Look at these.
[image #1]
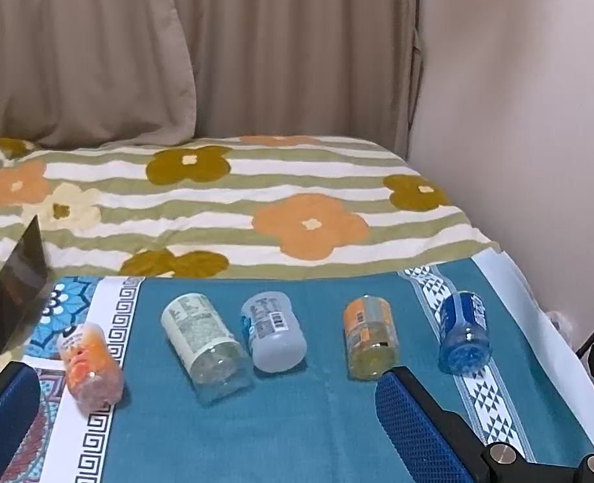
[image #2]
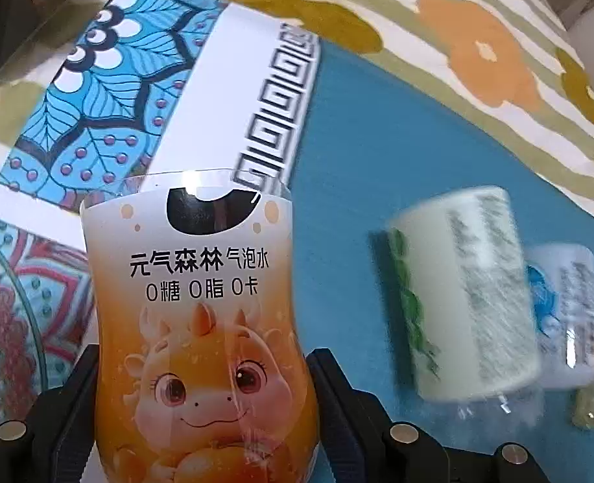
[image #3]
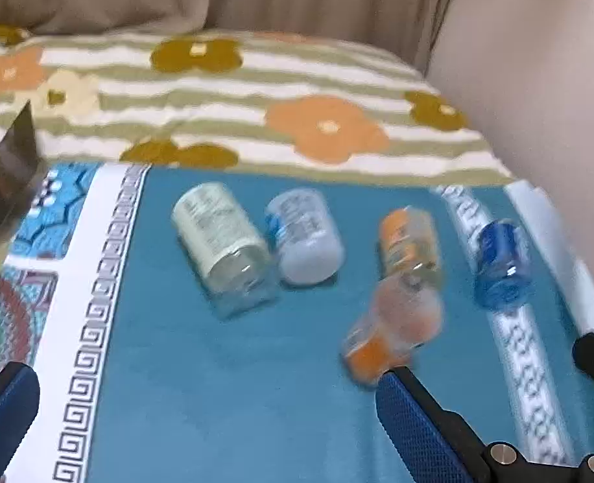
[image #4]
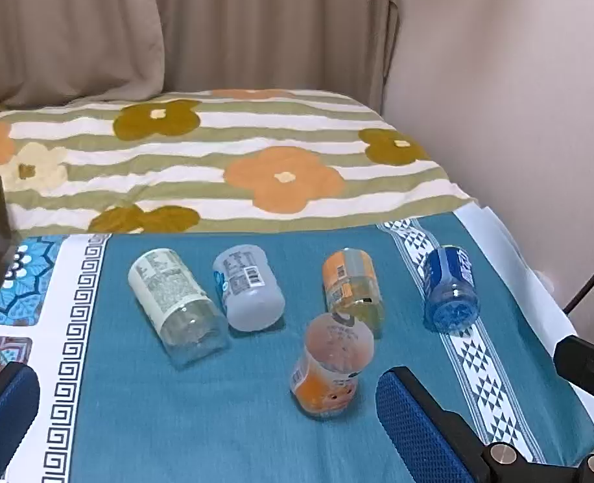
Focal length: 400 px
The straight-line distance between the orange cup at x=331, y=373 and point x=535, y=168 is 94.1 cm.
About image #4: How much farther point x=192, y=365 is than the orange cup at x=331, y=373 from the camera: 7.2 cm.
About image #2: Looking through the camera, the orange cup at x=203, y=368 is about 7.5 cm away.
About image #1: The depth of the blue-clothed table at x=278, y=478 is 32.8 cm.
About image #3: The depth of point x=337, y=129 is 92.5 cm.
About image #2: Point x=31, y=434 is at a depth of 6.1 cm.
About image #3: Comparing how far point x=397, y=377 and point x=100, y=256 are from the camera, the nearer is point x=397, y=377.
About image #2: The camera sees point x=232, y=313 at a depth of 7.9 cm.
